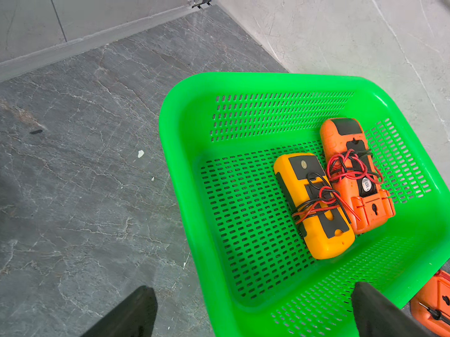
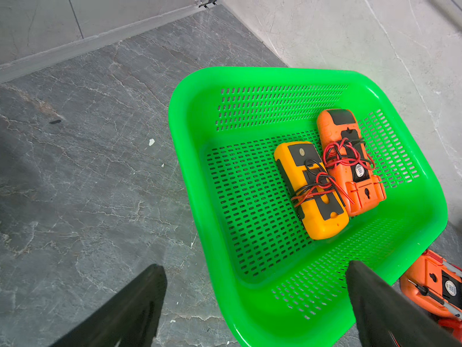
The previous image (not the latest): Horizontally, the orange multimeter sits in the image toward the right.
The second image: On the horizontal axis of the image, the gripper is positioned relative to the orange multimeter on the left.
